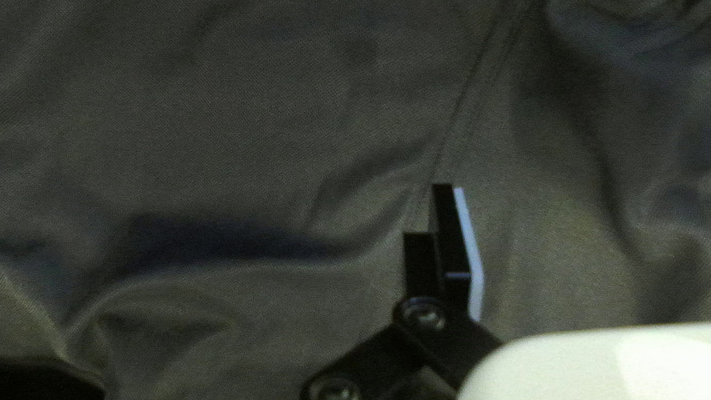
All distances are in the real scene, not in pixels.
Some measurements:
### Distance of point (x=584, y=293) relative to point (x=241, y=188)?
roughly 136 mm

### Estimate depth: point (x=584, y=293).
About 205 mm from the camera.

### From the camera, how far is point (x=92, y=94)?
223 mm.

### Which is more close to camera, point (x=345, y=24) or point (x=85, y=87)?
Closer: point (x=345, y=24)

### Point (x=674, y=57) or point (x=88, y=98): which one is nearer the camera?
Closer: point (x=674, y=57)

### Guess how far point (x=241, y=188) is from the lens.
It's roughly 221 mm from the lens.

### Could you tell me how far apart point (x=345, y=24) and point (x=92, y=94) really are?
About 105 mm apart.

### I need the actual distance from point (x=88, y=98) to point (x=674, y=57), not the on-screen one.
approx 207 mm

